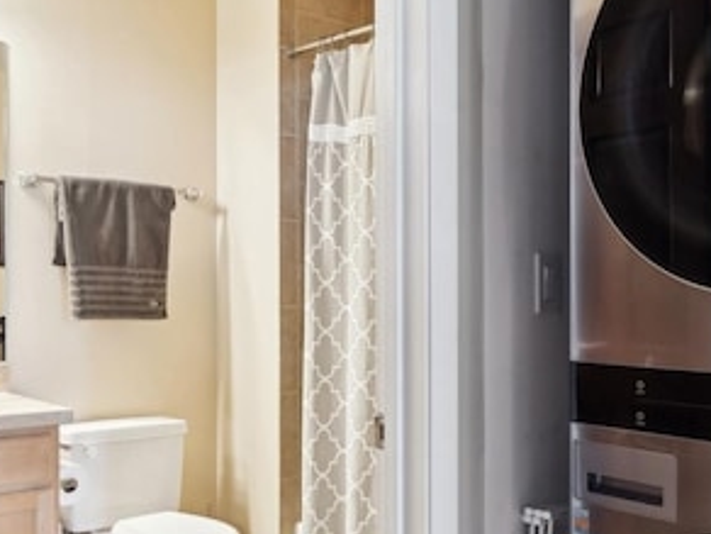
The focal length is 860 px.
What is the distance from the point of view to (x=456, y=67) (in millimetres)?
1444

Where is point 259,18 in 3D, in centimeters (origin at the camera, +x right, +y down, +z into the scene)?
(-36, -94, 337)

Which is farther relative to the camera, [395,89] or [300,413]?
[300,413]

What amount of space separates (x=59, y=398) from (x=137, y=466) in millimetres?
381

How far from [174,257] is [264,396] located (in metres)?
0.66

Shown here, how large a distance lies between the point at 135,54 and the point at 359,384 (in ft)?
4.99

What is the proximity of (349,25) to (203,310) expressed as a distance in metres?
1.27

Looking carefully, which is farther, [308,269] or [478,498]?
[308,269]

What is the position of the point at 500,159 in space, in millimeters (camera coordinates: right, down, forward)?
(254, -185, 1487)

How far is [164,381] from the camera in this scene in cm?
339

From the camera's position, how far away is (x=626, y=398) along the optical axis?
1.24m

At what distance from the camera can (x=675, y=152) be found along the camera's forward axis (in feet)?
3.96

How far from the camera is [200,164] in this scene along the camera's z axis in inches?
139

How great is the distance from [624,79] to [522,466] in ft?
2.24

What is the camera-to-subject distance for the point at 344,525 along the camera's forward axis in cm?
297

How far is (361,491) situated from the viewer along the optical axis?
9.62 ft

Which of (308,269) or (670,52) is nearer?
(670,52)

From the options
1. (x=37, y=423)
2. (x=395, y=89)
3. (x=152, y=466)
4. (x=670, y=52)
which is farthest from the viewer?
(x=152, y=466)

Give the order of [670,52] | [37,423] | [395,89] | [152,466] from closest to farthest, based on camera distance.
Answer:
[670,52] → [395,89] → [37,423] → [152,466]

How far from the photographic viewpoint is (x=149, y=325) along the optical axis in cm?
336

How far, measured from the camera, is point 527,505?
1488 millimetres

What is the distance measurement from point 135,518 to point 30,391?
58 centimetres

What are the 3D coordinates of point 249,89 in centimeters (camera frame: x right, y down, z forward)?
(-40, -68, 341)
